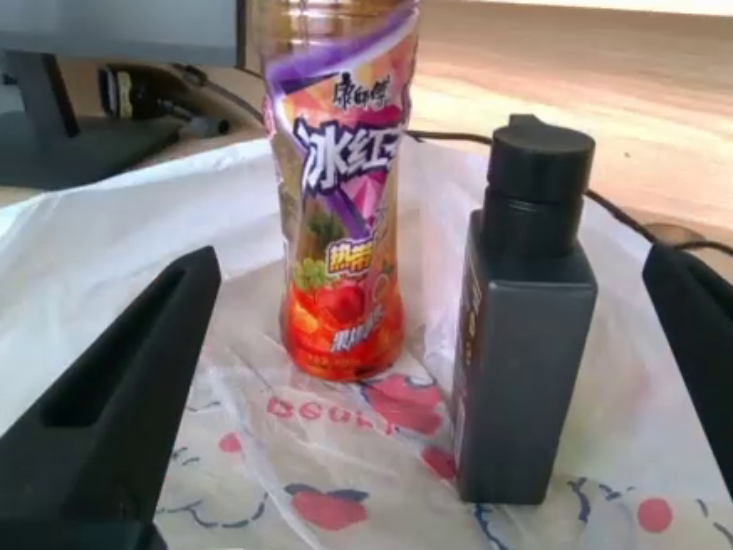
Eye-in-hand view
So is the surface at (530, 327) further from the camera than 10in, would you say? No.
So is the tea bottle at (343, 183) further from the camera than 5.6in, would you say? Yes.
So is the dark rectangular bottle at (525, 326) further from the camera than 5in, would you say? Yes.
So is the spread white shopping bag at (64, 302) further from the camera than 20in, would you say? No.
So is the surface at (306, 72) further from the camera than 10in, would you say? No.
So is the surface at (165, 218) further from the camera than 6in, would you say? Yes.
